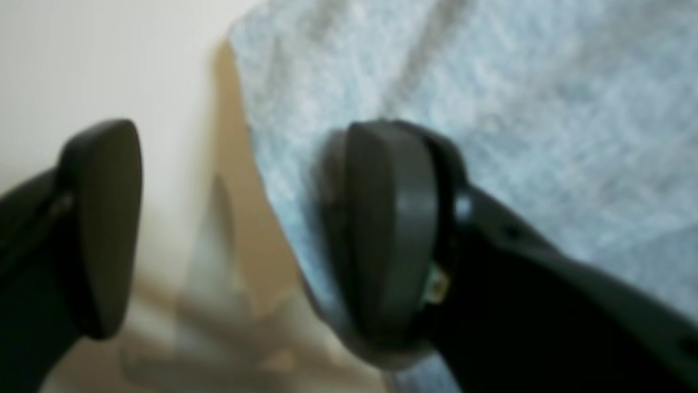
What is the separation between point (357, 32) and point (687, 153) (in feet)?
0.293

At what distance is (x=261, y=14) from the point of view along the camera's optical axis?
0.168 metres

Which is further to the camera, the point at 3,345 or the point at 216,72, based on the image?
the point at 216,72

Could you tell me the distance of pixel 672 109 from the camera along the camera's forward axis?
0.141m

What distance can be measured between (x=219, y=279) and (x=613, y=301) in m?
0.170

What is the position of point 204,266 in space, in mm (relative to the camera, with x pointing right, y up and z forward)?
(-62, -30, 215)

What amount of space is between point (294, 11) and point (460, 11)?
0.050 m

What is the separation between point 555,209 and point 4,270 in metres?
0.136

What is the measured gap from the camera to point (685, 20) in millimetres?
137

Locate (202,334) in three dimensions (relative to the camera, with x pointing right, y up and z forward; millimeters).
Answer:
(-65, -61, 225)

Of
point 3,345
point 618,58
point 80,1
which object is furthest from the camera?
point 80,1

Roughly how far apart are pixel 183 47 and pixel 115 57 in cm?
3.7

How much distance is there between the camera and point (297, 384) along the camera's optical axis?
21.3cm

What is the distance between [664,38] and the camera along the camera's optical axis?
0.455ft

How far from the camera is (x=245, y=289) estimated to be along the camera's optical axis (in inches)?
8.28

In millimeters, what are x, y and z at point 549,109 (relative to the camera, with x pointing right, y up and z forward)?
(53, 24, 151)

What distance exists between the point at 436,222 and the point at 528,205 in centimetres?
7.6

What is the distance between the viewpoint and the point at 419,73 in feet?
0.515

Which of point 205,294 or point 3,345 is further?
point 205,294

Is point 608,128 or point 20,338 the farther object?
point 608,128

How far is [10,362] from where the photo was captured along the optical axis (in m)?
0.070

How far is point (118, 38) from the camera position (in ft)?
0.659

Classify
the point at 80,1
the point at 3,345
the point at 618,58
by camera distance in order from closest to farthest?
the point at 3,345, the point at 618,58, the point at 80,1
